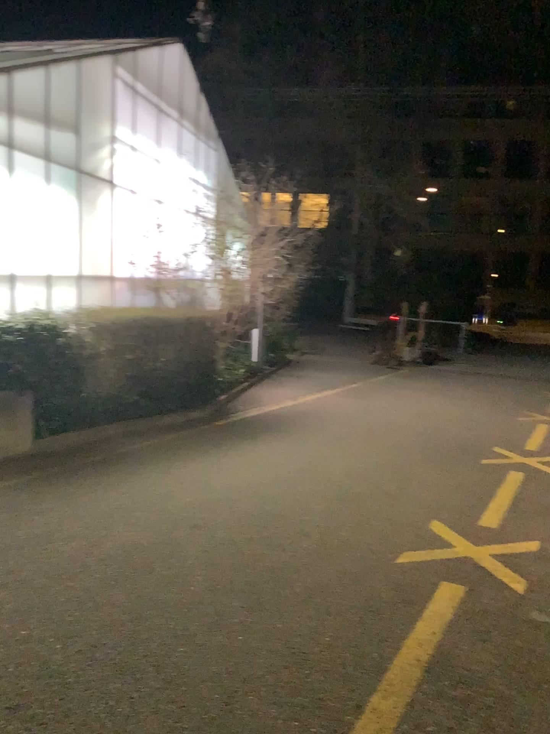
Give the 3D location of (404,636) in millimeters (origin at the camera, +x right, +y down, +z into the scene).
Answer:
(673, 1434, 3145)

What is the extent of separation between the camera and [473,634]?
3197mm

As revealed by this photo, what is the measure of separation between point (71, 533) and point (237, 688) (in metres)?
2.04

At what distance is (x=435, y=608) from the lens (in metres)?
3.44

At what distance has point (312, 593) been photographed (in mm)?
3570

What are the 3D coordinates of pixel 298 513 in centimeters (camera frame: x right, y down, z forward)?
(19, 123, 484)

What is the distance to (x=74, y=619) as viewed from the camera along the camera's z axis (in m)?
3.18

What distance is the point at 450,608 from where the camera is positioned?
11.3 ft

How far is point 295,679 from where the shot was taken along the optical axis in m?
2.77

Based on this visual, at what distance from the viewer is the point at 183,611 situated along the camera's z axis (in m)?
3.33

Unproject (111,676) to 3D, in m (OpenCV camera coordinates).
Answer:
(-0.73, 1.42, 2.73)

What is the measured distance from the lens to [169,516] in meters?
4.70

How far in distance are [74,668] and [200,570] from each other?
1.14 meters

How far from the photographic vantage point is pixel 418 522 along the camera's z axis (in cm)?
466
